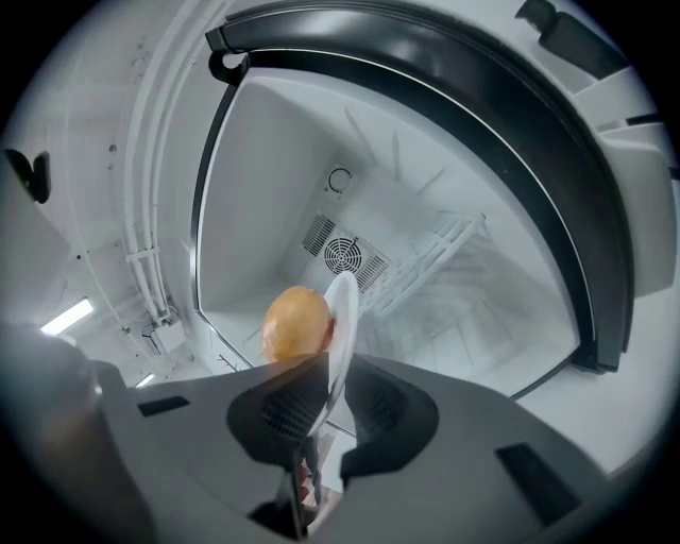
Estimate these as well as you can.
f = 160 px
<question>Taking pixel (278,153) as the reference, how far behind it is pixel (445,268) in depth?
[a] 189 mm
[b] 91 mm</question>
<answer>[b]</answer>
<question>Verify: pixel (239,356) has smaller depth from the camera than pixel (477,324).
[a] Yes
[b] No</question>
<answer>[b]</answer>
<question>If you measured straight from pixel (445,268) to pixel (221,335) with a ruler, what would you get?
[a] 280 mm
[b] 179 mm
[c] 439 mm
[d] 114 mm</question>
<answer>[c]</answer>
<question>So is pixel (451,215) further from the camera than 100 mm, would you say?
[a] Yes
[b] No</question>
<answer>[a]</answer>
